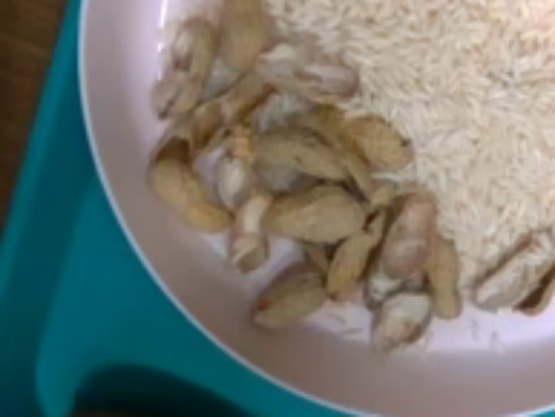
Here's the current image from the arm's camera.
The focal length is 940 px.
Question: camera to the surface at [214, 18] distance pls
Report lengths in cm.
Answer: The surface at [214, 18] sits about 25.6 centimeters away.

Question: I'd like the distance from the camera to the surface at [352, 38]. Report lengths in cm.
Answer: It's about 24.8 centimeters away.

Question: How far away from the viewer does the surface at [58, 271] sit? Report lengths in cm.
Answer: That's 28.3 centimeters.

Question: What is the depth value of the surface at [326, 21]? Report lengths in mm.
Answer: It's roughly 249 millimeters from the lens.

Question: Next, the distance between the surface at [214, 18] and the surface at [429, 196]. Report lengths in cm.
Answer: They're about 7.2 centimeters apart.

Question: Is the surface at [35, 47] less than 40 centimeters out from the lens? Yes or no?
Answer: Yes

